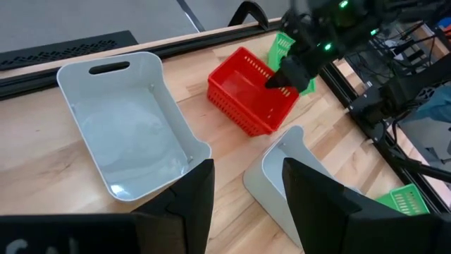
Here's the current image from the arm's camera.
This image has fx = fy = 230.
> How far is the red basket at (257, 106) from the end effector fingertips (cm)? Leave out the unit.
40.3
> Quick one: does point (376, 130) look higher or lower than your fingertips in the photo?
higher
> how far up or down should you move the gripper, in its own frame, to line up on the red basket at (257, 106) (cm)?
6.8 down
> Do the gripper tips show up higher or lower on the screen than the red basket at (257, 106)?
lower
